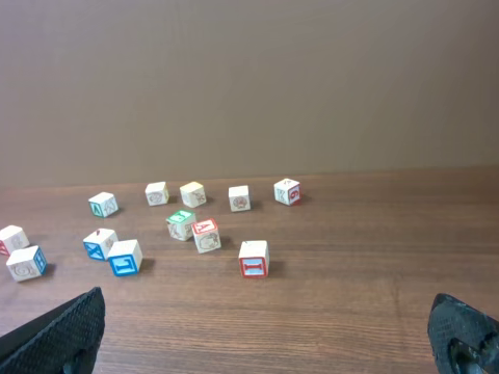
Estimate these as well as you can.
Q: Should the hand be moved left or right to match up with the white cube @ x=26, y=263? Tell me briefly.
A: The white cube @ x=26, y=263 lies to the gripper's left.
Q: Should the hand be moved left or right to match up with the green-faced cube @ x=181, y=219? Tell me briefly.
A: The green-faced cube @ x=181, y=219 lies to the gripper's left.
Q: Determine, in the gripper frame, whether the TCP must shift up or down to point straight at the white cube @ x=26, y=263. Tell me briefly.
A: Move the gripper down.
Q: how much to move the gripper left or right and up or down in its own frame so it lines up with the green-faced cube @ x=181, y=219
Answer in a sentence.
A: The gripper should go 11.9 centimetres to the left and 16.2 centimetres down.
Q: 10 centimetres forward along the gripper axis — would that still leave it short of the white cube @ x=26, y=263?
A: Yep.
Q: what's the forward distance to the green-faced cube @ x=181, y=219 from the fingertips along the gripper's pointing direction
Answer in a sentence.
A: Projected onto the approach axis, the distance from the fingertips to the green-faced cube @ x=181, y=219 comes to 32.8 centimetres.
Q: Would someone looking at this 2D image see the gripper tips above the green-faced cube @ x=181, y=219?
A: Nope.
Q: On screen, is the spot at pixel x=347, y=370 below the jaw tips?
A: Yep.
